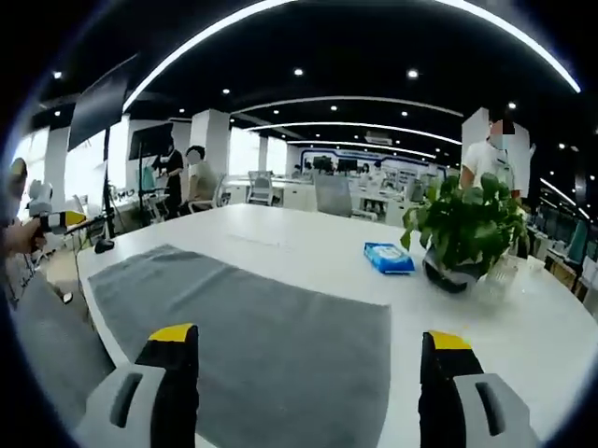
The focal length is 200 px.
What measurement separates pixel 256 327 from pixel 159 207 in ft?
7.729

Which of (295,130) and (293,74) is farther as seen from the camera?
(295,130)

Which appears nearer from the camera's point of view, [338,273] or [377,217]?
[338,273]

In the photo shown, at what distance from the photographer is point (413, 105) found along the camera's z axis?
2.918 m

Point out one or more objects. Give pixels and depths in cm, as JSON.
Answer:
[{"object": "potted plant", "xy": [464, 233], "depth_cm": 33.4}, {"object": "blue packet", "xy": [387, 258], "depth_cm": 52.6}]

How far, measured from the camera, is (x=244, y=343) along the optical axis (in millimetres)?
253

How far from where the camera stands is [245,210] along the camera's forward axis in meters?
1.153

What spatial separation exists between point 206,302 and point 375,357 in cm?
31.1

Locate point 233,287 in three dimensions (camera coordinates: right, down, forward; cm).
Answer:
(-15.7, 10.6, 39.3)

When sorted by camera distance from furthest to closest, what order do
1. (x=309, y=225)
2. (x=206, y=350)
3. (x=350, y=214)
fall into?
(x=350, y=214), (x=309, y=225), (x=206, y=350)

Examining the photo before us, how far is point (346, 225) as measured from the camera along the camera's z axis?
38.40 inches

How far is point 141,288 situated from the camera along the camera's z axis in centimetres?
31.6

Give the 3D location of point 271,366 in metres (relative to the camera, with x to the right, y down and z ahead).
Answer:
(-0.047, 0.172, 0.220)

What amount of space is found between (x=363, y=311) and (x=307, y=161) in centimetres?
551.0

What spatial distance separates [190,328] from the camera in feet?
0.283

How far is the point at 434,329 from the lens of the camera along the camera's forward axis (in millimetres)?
288

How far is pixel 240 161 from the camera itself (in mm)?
5075

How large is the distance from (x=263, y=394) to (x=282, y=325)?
13.4 cm
